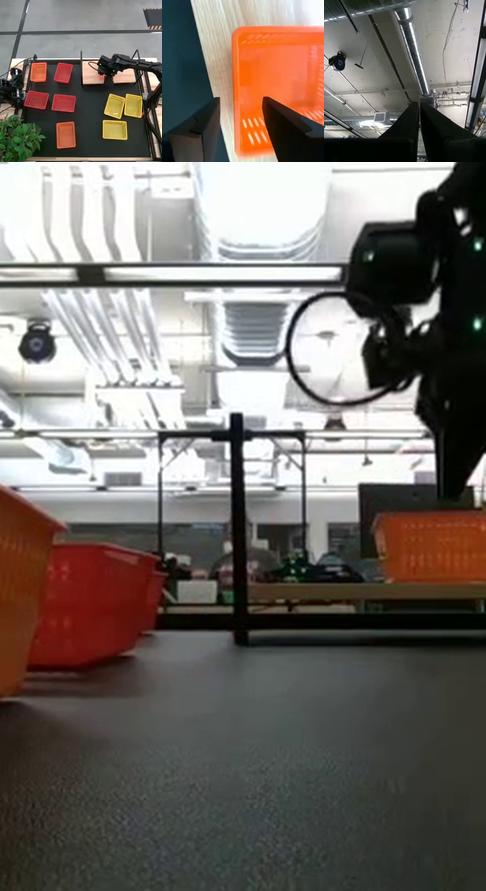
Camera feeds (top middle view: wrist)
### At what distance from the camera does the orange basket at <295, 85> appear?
about 20.6cm

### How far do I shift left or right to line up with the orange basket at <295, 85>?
right: 7.8cm

